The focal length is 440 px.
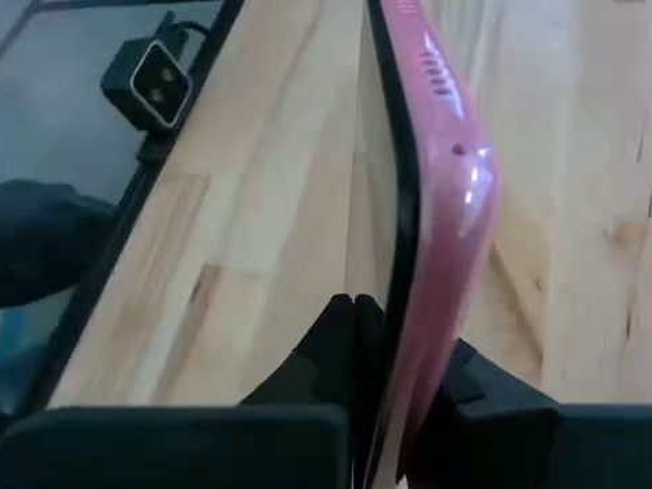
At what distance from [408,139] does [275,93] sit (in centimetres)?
27.5

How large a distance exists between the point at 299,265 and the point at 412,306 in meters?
0.19

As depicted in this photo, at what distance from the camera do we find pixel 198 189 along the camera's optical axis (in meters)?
0.29

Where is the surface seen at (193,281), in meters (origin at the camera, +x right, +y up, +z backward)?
(-0.076, -0.022, -0.259)

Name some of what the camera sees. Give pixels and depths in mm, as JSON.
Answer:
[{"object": "phone", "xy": [429, 150], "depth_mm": 54}]

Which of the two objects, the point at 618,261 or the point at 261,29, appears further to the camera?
the point at 261,29

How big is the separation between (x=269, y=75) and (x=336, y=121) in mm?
74

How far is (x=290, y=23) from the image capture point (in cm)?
34.2

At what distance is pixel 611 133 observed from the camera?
23.0cm

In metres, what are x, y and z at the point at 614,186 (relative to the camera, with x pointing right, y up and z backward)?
(0.145, 0.029, -0.216)

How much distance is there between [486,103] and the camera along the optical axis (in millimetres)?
260

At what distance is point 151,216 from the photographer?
0.29 metres

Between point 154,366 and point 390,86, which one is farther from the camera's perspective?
point 154,366

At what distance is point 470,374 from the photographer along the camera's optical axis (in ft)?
0.22

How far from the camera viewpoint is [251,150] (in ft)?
0.96

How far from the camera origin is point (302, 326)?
0.23 meters

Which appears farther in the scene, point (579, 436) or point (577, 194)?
point (577, 194)

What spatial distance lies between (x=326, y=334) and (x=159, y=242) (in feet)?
0.73
